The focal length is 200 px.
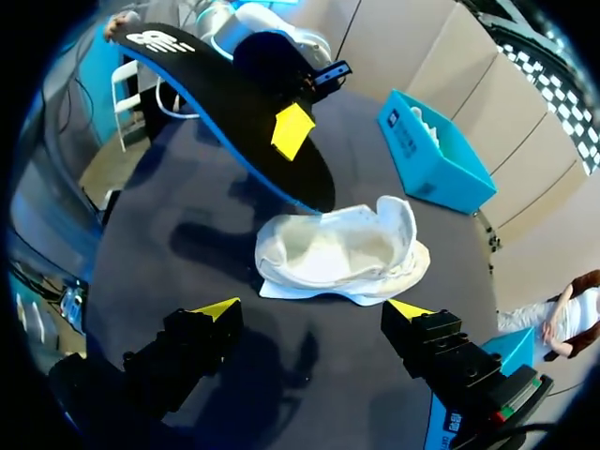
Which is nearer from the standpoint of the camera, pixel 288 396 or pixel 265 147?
pixel 265 147

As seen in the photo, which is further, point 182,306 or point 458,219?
point 458,219

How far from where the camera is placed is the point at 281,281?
0.213 metres

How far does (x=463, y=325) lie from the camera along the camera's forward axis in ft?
1.031

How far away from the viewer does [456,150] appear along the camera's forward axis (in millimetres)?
543

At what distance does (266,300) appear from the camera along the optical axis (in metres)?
0.258

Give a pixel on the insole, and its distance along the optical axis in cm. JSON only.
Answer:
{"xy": [235, 104], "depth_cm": 9.7}

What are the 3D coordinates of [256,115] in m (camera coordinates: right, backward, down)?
(-0.038, -0.112, -0.076)

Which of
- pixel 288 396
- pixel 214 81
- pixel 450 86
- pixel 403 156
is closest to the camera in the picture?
pixel 214 81

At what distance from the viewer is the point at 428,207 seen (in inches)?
17.71

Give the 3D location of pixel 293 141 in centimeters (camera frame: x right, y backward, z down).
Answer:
(-1.4, -13.1, -6.4)

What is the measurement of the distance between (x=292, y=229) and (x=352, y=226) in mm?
81

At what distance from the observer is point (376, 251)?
26.0 centimetres

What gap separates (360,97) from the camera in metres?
0.691

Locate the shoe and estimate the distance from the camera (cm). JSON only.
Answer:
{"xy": [342, 247], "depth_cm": 28.1}

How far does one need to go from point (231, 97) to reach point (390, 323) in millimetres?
160

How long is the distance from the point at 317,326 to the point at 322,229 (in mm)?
138

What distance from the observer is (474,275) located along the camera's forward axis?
1.291 ft

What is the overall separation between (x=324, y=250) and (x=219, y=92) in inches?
8.71
